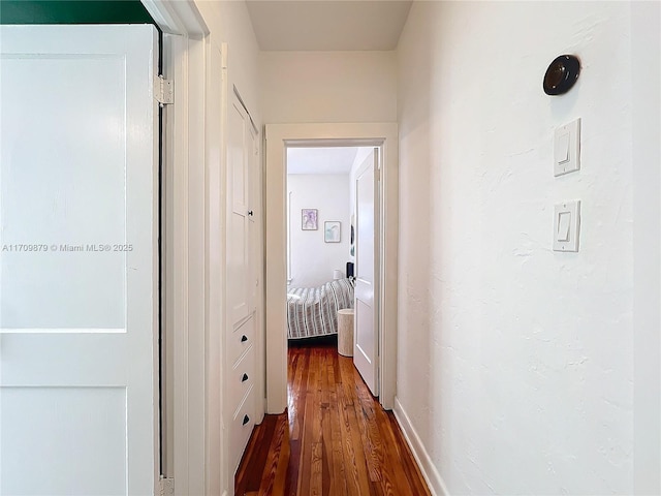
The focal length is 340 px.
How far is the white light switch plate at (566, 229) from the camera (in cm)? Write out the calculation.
Opposite edges: (567, 201), (566, 252)
Actual size ≈ 11.9 cm
Apparent size = √((567 − 566)² + (252 − 201)²) = 51 px
Depth = focal length × actual size / apparent size = 340 × 11.9 / 51 = 79.3 cm
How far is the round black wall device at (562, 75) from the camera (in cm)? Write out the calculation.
Opposite edges: (562, 54), (561, 95)
Actual size ≈ 9.5 cm
Apparent size = √((562 − 561)² + (95 − 54)²) = 41 px
Depth = focal length × actual size / apparent size = 340 × 9.5 / 41 = 78.8 cm
